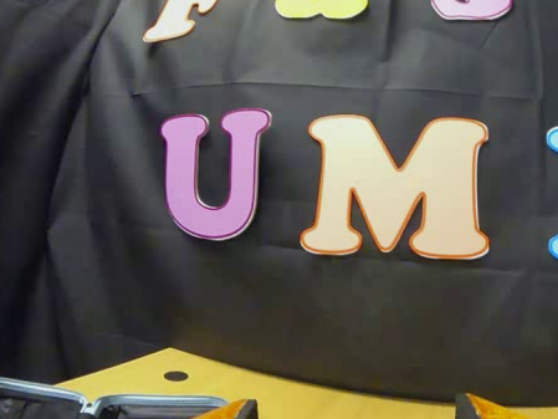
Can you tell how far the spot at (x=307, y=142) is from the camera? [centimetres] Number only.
84.2
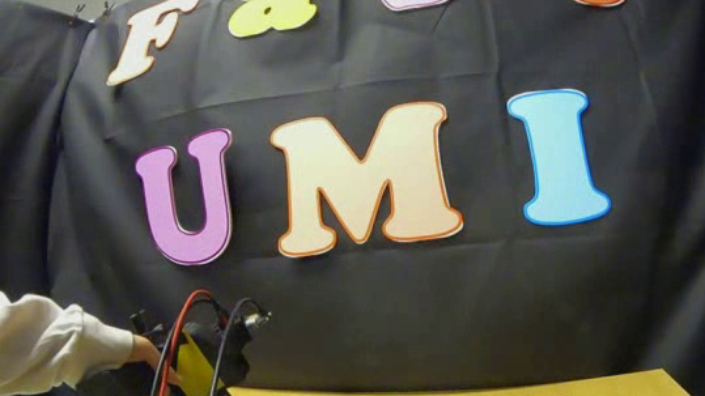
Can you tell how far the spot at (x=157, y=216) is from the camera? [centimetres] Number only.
95.2
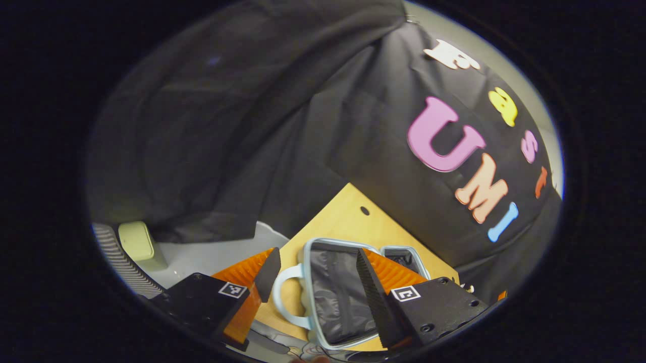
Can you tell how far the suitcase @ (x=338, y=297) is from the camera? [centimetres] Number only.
24.0
